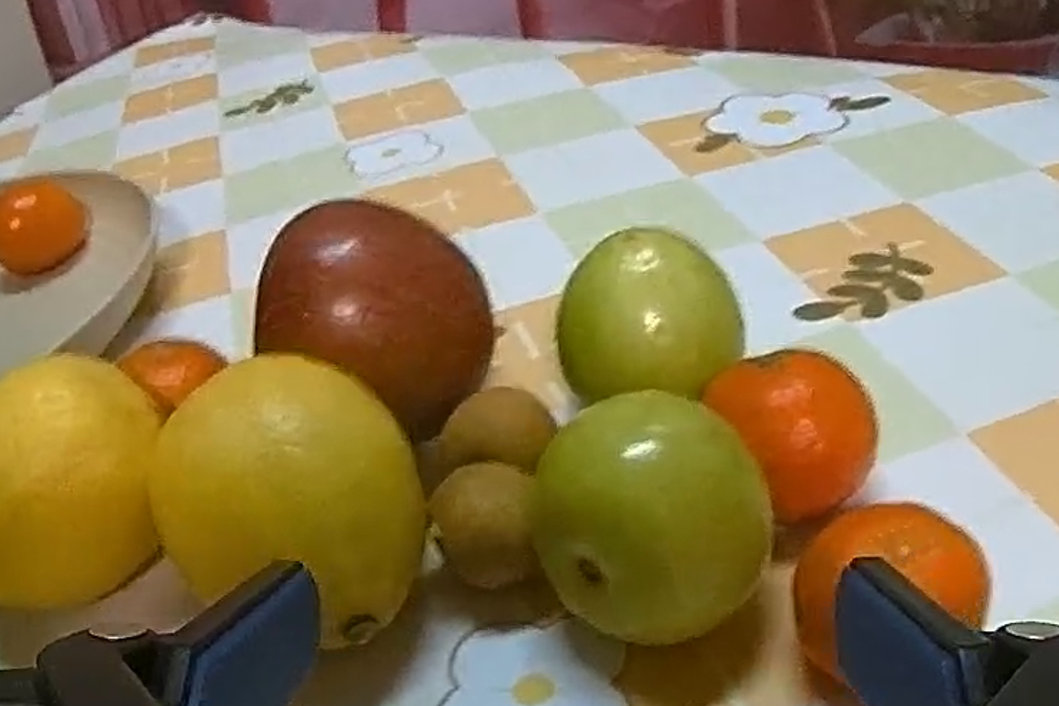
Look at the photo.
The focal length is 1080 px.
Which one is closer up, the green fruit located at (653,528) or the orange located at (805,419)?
The green fruit.
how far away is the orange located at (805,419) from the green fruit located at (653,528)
4.8 cm.
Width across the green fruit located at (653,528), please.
4.4 cm.
